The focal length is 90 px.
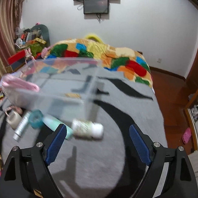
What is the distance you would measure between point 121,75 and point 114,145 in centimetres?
40.1

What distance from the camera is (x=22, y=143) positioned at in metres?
0.130

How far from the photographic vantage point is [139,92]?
0.251 m

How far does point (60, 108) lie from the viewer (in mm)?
156

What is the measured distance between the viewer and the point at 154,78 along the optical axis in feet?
4.750

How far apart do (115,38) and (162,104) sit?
4.248 ft

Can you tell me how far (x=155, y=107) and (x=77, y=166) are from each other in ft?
0.719

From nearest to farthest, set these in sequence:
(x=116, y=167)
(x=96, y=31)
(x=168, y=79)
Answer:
1. (x=116, y=167)
2. (x=96, y=31)
3. (x=168, y=79)

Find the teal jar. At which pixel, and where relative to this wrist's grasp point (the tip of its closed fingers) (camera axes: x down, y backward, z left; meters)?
[36,118], offset (0.003, -0.039, 0.134)

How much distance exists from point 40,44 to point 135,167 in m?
1.971

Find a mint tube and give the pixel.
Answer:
(56, 123)

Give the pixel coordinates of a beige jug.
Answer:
(14, 118)

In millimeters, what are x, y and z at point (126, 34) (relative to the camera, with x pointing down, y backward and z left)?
(-1094, -1274, -467)

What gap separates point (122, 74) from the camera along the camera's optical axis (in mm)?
492

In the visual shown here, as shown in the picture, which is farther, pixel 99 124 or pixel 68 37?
pixel 68 37

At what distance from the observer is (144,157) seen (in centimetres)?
6.3

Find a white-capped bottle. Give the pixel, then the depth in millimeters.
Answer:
(87, 128), 143 millimeters

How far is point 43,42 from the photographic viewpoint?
127.0cm

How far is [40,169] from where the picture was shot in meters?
0.039

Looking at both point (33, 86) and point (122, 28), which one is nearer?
point (33, 86)

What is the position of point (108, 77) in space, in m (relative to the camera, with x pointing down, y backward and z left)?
(-0.072, -0.310, -0.031)
